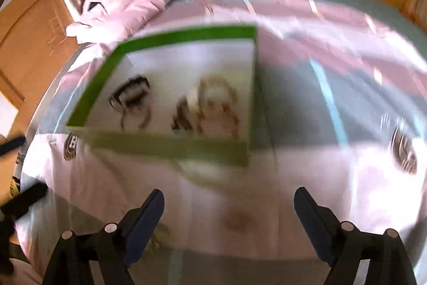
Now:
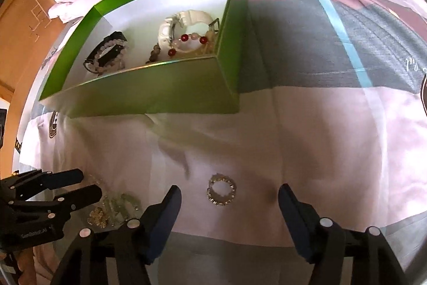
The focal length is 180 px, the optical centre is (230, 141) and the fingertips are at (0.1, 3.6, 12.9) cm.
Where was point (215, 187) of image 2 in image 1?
[230, 219]
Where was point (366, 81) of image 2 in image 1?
[344, 140]
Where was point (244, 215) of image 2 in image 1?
[251, 239]
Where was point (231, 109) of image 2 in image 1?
[242, 163]
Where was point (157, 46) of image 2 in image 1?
[186, 105]
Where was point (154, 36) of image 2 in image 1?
[177, 88]
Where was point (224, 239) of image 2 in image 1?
[235, 255]
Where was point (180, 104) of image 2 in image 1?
[203, 156]
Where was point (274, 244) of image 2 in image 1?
[274, 258]
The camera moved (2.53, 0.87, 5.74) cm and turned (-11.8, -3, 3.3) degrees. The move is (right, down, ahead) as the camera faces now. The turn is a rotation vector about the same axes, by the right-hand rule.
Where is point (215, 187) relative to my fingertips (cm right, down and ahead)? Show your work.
In image 1: (230, 219)
Lens distortion: small
Without the rotation = (230, 219) rotated by (11.8, 3, -3.3) degrees = (242, 178)
Parallax in x = 242 − 215 = 27 px
Pixels from centre = 242 − 230 = 12 px
Depth = (focal length × move right − pixels from centre × move ahead) ÷ parallax = (180 × 2.53 − 12 × 5.74) ÷ 27 = (455.4 − 68.88) ÷ 27 = 386.52 ÷ 27 = 14.3 cm
Right of the camera = (x − centre x) × depth ÷ focal length = (215 − 230) × 14.3 ÷ 180 = -1.2 cm
Down from the camera = (y − centre y) × depth ÷ focal length = (187 − 141) × 14.3 ÷ 180 = 3.7 cm
Offset = (right, down, depth) − fingertips = (-1.2, 3.7, 14.3) − (0.1, 3.6, 12.9) = (-1.3, 0.1, 1.4) cm
Between the fingers? maybe
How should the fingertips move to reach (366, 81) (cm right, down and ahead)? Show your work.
In image 1: (344, 140)
Lens distortion: too large to triangulate
Depth by eye ≈ 13.3 cm
Right of the camera ≈ 13.6 cm
Down from the camera ≈ -6.0 cm
Offset = (right, down, depth) − fingertips = (13.6, -6.0, 13.3) − (0.1, 3.6, 12.9) = (13.5, -9.6, 0.4) cm
Between the fingers? no
